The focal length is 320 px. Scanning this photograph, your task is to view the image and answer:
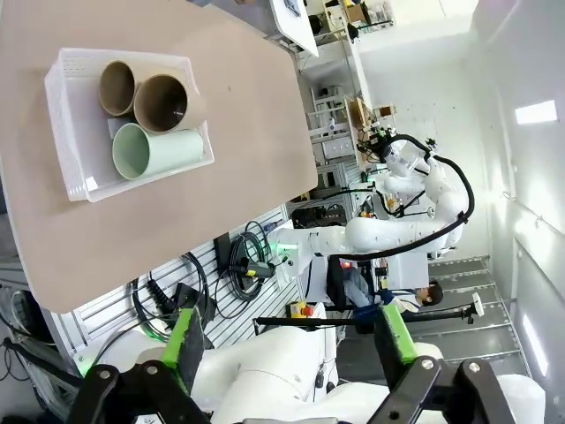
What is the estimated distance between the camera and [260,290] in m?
1.090

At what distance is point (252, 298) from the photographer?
3.383 feet

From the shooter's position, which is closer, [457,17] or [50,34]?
[50,34]

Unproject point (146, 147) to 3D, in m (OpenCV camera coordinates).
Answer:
(-0.216, -0.110, 0.468)

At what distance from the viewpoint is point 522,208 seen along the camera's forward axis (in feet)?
11.298

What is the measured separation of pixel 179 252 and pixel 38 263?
28.3 centimetres

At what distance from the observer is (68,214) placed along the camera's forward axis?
0.387m

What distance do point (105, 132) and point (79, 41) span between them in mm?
173

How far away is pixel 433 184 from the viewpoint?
1165mm

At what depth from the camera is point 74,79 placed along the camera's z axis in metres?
0.398

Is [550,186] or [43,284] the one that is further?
[550,186]

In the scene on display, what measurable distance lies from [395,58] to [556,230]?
3.764 m

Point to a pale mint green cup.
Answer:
(152,150)

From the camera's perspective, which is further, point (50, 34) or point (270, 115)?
point (270, 115)

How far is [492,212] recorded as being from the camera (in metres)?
4.649

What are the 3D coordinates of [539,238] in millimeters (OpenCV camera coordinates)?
(3074, 258, 2933)

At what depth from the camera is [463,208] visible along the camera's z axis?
1.001 metres

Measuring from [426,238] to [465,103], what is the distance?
4948mm
